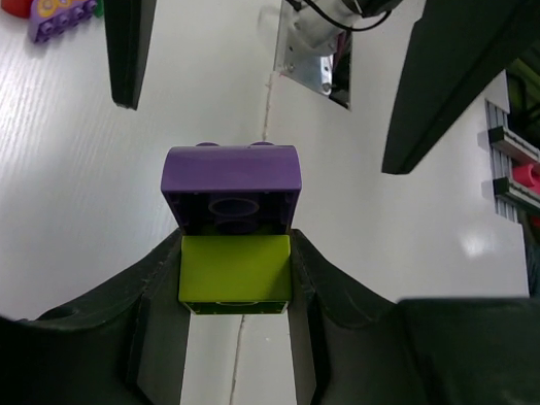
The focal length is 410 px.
The nearer to the camera, of the spot at pixel (x=173, y=353) and the spot at pixel (x=63, y=6), is the spot at pixel (x=173, y=353).
Between the spot at pixel (x=251, y=86) and the spot at pixel (x=71, y=46), the distance is 195 millimeters.
The scene depth at the spot at pixel (x=482, y=241) is 694 millimeters.
From where the picture was taken, the spot at pixel (x=152, y=56) is about 397 millimeters away.
The spot at pixel (x=71, y=46) appears at a camera distance of 351 millimeters.
From where the picture was taken, the spot at pixel (x=90, y=77) is about 356 millimeters away.
The distance of the spot at pixel (x=173, y=353) from the spot at pixel (x=63, y=6) is about 330 millimeters.
